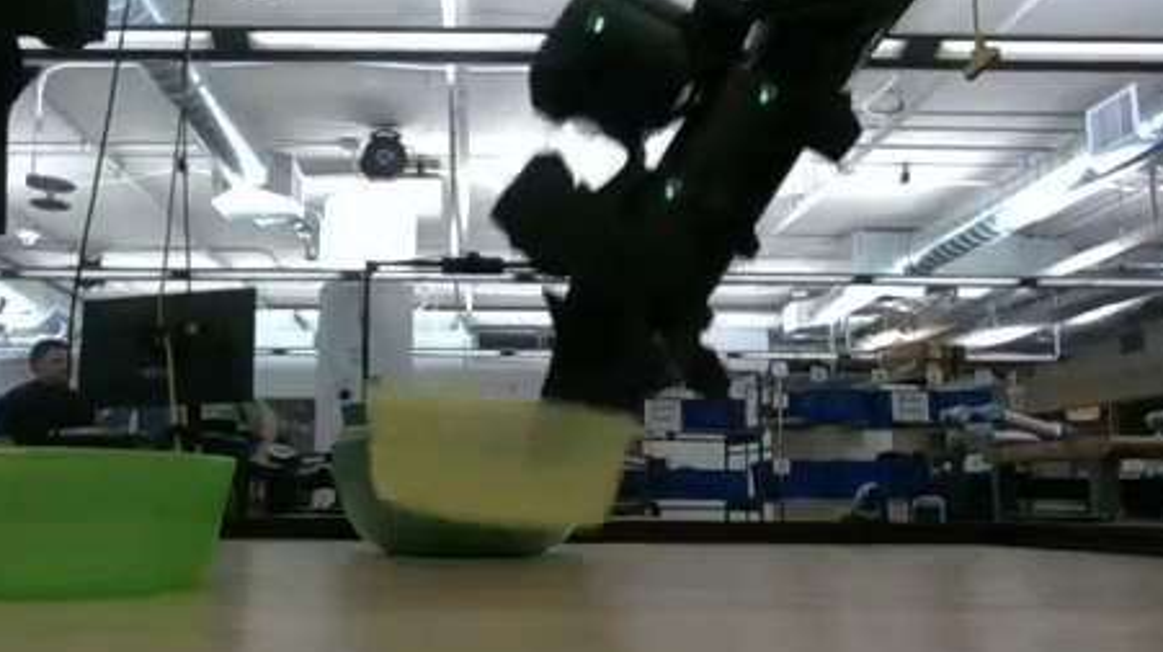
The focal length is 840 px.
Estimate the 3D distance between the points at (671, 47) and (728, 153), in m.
0.057
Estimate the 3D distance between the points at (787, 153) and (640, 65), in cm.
7.9
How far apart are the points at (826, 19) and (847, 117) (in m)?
0.044
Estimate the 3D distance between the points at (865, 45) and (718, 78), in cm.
6.6
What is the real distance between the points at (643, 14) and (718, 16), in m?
0.035
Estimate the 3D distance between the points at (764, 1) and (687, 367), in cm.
18.5
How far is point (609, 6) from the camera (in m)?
0.397
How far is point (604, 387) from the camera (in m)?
0.386
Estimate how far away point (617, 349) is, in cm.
38.1
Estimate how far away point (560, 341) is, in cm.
40.2
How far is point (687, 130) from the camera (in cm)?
39.5
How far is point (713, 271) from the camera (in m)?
0.392
